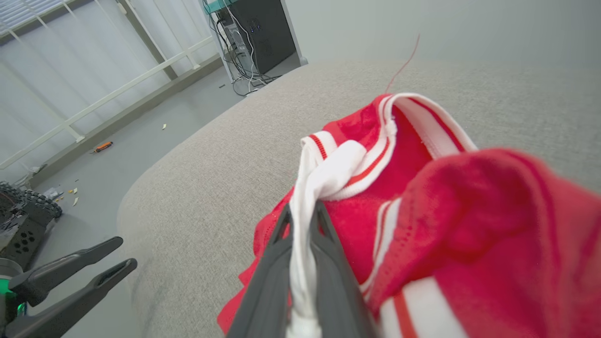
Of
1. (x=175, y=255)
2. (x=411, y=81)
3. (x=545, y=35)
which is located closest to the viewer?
(x=175, y=255)

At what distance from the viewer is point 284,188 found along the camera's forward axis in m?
0.22

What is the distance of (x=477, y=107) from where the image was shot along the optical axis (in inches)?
8.04

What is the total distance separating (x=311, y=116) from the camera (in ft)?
0.97

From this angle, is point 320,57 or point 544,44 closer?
point 544,44

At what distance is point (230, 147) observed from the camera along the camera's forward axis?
12.68 inches

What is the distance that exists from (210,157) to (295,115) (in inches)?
5.20

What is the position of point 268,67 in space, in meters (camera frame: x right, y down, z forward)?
(-0.243, -0.909, 1.751)

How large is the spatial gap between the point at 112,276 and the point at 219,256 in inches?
3.16

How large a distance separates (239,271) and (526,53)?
63.9 cm

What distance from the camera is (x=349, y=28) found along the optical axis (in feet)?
2.28

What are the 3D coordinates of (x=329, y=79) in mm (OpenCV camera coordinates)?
(47, -176, 374)

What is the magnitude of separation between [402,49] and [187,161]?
0.61 meters

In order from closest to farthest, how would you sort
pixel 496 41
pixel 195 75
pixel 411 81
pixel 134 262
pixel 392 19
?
1. pixel 134 262
2. pixel 411 81
3. pixel 496 41
4. pixel 392 19
5. pixel 195 75

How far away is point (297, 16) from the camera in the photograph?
813mm

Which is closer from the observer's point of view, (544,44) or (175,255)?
(175,255)

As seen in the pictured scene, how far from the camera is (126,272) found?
0.604ft

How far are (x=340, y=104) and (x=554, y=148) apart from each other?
0.670ft

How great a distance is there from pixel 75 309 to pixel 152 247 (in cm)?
9.5

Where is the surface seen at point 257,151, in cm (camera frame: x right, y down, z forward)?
(-5.3, -4.4, 28.3)

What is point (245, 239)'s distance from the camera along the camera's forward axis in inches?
7.74

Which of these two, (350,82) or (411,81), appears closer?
(411,81)

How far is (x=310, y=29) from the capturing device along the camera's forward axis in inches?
32.04
